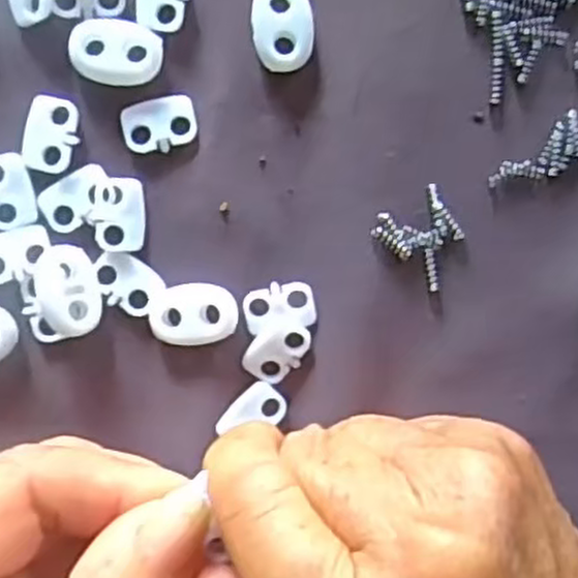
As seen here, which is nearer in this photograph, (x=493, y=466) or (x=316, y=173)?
(x=493, y=466)

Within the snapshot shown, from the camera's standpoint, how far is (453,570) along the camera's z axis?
141 mm

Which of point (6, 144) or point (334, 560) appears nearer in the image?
point (334, 560)

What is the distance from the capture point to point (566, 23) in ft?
0.674

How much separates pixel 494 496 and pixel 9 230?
0.134 m

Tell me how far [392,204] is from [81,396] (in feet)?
0.313

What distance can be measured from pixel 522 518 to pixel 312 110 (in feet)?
0.369

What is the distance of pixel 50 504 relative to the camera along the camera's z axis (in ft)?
0.558

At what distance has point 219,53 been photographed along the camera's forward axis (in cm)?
20.4

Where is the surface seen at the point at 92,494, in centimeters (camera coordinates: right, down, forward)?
(-4.2, 4.4, 17.3)

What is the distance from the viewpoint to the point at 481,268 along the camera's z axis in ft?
0.693

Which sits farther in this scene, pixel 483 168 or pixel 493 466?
pixel 483 168

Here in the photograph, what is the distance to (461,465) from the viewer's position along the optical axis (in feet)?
0.525

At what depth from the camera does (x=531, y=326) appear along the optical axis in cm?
21.4

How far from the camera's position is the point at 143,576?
0.537 ft

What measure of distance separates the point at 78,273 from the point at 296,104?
0.232ft

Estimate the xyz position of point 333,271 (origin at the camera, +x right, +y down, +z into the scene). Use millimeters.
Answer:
(12, -5, 207)

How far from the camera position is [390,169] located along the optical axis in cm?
20.7

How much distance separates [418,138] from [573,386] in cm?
8.1

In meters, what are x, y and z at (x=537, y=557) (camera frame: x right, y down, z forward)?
(0.051, 0.055, 0.160)

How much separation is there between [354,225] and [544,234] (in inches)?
2.07
